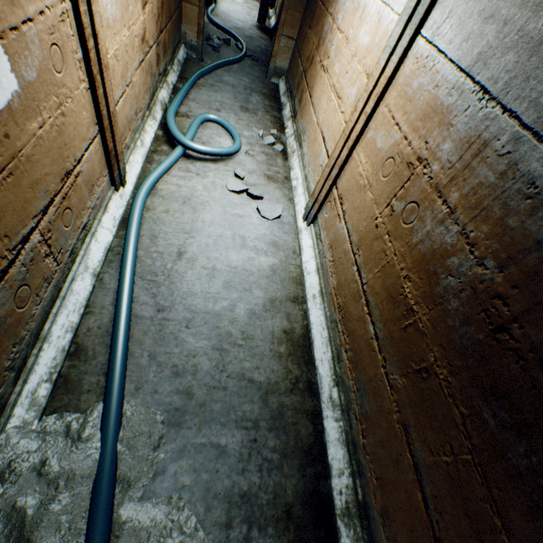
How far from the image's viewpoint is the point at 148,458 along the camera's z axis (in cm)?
137

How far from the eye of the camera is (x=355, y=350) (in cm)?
161

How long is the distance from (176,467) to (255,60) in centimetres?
608

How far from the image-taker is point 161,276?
6.52 feet

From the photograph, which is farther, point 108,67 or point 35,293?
point 108,67

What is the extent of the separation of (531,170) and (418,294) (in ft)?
1.89

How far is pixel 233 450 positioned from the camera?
150cm

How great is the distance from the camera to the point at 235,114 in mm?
3686

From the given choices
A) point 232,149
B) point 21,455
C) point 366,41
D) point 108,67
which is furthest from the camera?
point 232,149

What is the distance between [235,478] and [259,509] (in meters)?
0.18

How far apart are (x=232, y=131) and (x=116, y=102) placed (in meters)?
1.49

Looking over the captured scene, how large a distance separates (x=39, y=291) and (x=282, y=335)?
4.70ft

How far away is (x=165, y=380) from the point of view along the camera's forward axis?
1.61m

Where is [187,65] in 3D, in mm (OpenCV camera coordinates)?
(-1273, -3135, 4137)

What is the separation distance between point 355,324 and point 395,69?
150cm

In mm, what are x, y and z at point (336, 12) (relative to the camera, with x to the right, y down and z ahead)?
(638, -2549, 2670)

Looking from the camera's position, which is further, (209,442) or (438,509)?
(209,442)

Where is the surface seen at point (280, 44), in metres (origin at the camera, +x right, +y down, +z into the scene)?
(0.14, -3.58, 4.28)

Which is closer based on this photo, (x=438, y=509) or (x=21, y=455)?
(x=438, y=509)

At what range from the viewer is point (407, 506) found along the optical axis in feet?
3.67

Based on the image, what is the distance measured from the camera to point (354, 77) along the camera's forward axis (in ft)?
6.91

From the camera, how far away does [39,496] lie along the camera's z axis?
1157mm

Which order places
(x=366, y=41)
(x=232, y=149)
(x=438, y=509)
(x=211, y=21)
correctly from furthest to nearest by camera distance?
(x=211, y=21) > (x=232, y=149) > (x=366, y=41) > (x=438, y=509)
